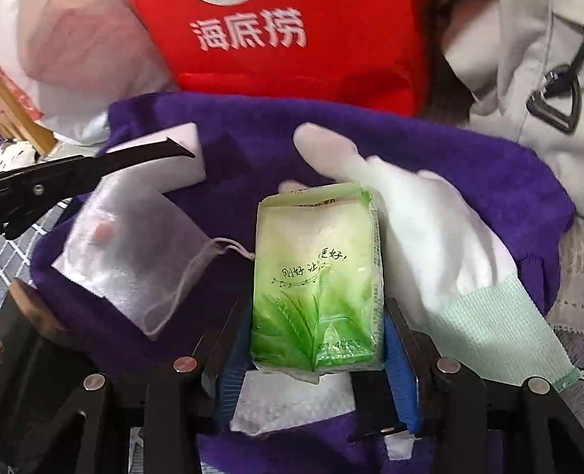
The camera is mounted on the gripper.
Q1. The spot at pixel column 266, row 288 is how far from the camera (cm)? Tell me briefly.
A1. 12.1 cm.

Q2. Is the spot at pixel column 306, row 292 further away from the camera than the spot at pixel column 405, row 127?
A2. no

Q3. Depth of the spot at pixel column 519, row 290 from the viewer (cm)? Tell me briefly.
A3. 11.1 cm from the camera.

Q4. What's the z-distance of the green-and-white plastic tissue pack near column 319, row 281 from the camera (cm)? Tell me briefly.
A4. It's 11.6 cm away.

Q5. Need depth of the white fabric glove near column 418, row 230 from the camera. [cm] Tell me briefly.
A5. Estimated at 12.1 cm.

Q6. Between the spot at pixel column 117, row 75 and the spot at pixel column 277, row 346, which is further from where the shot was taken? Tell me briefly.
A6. It's the spot at pixel column 117, row 75.

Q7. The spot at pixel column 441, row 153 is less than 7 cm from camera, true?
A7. no

